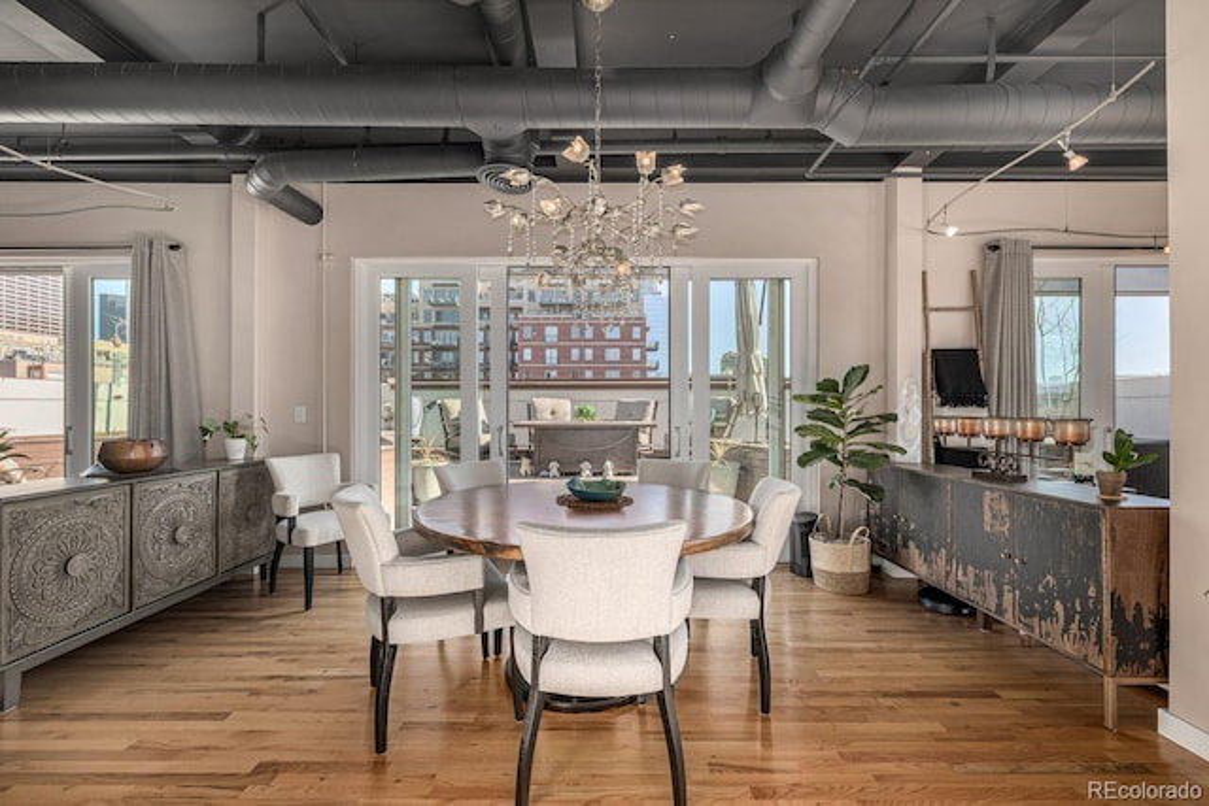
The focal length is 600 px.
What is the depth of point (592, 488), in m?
2.80
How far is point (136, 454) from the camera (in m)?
3.15
